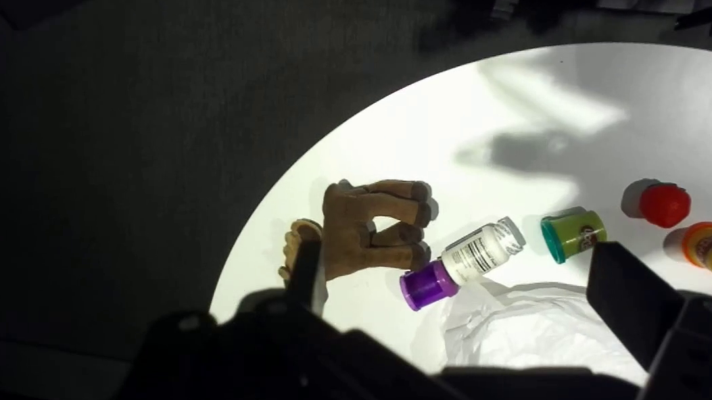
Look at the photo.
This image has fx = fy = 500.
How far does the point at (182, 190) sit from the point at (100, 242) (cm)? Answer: 39 cm.
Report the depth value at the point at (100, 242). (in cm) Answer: 170 cm.
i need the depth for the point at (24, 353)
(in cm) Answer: 191 cm.
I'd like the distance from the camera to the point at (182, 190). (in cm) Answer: 157 cm.
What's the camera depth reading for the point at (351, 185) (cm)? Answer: 61 cm.
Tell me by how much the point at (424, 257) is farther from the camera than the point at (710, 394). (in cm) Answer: 50 cm.
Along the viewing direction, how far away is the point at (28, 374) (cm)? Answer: 193 cm.
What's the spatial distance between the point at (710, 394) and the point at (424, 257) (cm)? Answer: 50 cm.
